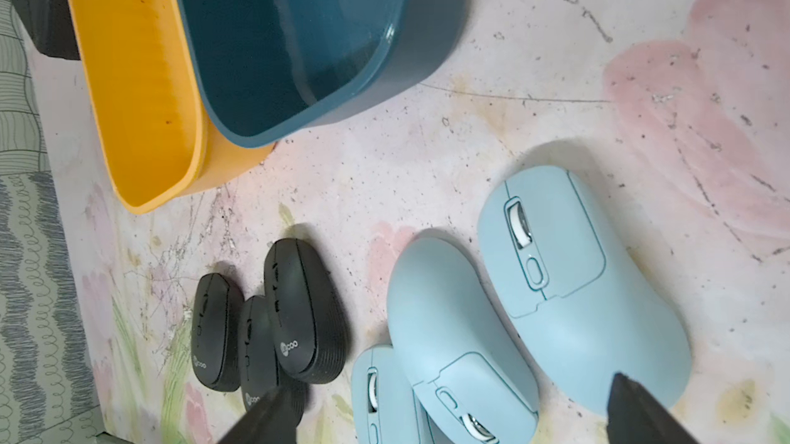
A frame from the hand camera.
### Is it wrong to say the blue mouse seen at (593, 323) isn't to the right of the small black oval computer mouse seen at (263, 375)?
yes

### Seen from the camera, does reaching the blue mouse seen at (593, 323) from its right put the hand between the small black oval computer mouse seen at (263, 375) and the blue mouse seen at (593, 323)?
no

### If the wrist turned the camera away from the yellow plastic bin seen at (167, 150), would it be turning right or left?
right

